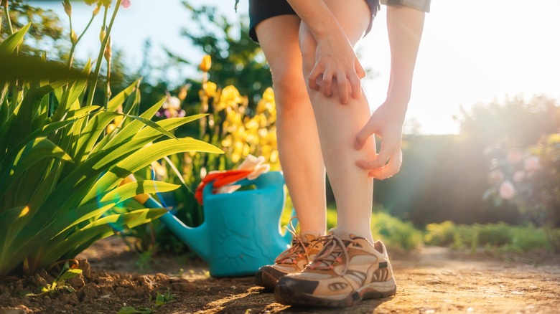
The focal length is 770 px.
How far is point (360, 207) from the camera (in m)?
1.54
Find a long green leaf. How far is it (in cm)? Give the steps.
Location: (147, 160)
Opposite edges: (84, 197), (213, 145)
Size in pixels = √((213 − 84)² + (197 − 145)²) = 139 px
Real size ≈ 30.4 cm
Distance = focal length × real size / size in pixels = 770 × 30.4 / 139 = 168.4 cm
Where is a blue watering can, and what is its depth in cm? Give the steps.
Location: (236, 227)
Opposite edges: (187, 244), (282, 208)
Size in pixels = √((282 − 187)² + (244 − 208)²) = 102 px
Real size ≈ 28.1 cm
Distance = focal length × real size / size in pixels = 770 × 28.1 / 102 = 212.1 cm
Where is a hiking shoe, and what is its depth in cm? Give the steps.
Location: (340, 273)
Opposite edges: (274, 293), (388, 260)
Size in pixels = √((388 − 274)² + (293 − 260)²) = 119 px
Real size ≈ 23.1 cm
Distance = focal length × real size / size in pixels = 770 × 23.1 / 119 = 149.5 cm
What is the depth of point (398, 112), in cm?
158.1
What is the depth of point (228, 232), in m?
2.13
